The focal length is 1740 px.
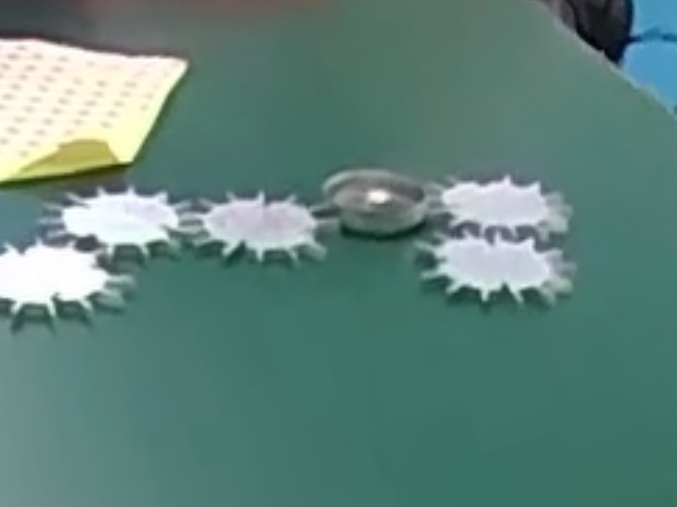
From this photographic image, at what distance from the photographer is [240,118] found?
0.65m

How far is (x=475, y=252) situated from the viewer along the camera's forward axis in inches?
19.80

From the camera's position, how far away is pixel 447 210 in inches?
20.53

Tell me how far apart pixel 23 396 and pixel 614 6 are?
0.92 metres

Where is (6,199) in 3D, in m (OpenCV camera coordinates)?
(-0.098, -0.016, 0.516)

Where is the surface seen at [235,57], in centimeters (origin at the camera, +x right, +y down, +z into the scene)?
(-4.1, -7.8, 68.9)

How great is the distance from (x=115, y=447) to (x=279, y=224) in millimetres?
82

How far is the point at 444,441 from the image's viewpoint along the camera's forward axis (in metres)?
0.80

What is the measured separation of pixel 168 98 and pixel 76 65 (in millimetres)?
36

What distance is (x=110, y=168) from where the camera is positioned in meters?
0.53

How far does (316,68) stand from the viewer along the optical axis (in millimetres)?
735

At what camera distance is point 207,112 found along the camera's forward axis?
2.096 feet

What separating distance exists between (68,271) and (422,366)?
311 mm

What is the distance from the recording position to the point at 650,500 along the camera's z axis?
2.833ft

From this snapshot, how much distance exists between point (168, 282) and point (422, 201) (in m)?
0.09

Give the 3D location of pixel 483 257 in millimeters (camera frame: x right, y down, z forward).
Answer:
(42, 1, 499)

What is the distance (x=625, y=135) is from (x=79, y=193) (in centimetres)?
38.1

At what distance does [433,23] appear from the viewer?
30.85 inches
